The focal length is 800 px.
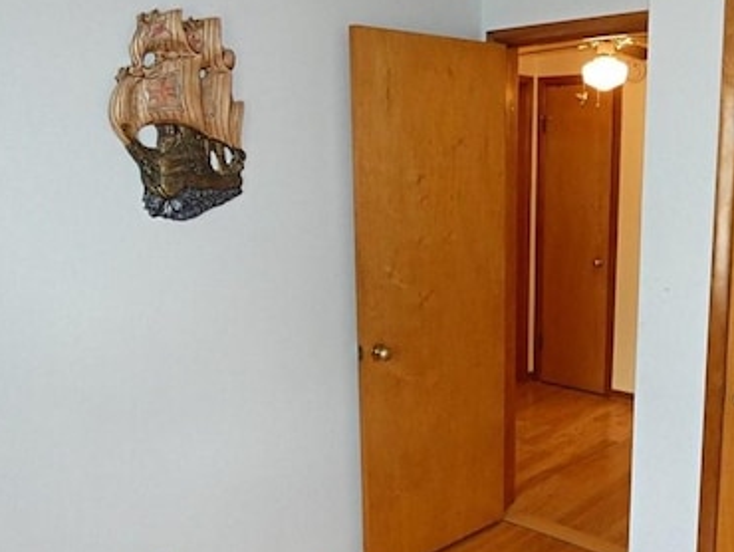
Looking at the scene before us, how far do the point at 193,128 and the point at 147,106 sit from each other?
14 centimetres

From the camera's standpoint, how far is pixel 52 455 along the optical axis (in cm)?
215

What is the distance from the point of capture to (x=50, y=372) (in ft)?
6.98

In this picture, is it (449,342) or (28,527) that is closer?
(28,527)

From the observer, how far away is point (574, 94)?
15.9 feet

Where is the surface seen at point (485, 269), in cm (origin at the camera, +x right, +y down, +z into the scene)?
(46, -3, 307)

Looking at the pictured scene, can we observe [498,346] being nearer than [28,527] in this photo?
No

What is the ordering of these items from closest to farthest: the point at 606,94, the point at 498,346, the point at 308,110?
the point at 308,110 < the point at 498,346 < the point at 606,94

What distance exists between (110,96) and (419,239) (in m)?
1.14

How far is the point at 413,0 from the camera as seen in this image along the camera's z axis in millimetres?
2872

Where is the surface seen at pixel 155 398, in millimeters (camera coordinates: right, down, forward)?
(-589, 345, 2338)

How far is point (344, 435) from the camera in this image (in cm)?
285

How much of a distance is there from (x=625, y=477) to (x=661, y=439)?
4.81 ft

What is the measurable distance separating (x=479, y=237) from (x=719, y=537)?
136cm

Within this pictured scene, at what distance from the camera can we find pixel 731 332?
2.15 m

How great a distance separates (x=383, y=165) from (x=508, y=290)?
831 mm

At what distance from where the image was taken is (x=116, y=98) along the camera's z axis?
2151 millimetres

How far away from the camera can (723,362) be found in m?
2.17

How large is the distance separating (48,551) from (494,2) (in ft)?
7.78

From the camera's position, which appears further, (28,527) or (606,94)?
(606,94)

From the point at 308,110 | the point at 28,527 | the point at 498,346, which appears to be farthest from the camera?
the point at 498,346

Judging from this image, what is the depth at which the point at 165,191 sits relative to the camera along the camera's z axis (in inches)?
89.5

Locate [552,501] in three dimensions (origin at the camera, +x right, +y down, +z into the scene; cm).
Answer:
(83, 101, 350)
